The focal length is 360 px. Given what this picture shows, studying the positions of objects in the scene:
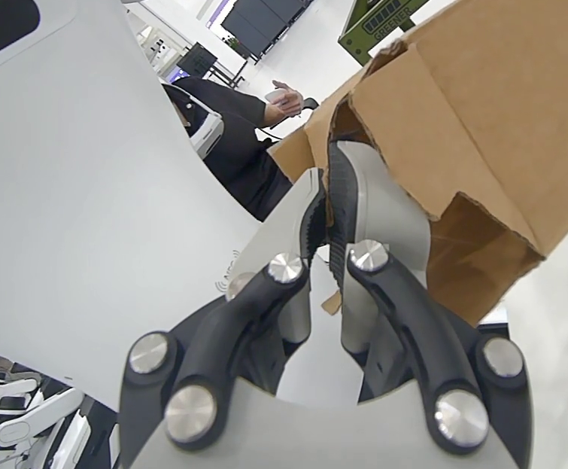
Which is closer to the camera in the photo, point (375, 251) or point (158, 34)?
point (375, 251)

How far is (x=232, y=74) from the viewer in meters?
5.443

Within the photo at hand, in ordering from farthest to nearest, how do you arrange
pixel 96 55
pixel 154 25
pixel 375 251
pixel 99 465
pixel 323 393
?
pixel 154 25 > pixel 99 465 > pixel 323 393 > pixel 96 55 > pixel 375 251

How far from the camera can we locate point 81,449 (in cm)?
233.7

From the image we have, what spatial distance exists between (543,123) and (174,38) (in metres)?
6.336

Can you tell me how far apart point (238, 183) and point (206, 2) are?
18.171 ft

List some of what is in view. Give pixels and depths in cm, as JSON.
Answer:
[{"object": "carton", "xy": [509, 101], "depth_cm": 10.3}]

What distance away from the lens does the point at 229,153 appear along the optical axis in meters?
1.069

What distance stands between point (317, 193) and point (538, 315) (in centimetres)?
30.7

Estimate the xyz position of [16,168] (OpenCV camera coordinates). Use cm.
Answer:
(-15.1, -3.7, 21.4)

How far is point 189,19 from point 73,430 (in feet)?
17.382

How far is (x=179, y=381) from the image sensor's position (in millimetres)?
71

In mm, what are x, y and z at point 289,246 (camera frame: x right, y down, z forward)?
(0, 3, 103)

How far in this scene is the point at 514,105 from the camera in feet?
0.339

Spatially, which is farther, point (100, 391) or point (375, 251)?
point (100, 391)

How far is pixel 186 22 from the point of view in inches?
209.19

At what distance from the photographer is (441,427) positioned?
0.189ft

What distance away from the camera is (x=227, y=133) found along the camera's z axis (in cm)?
106.5
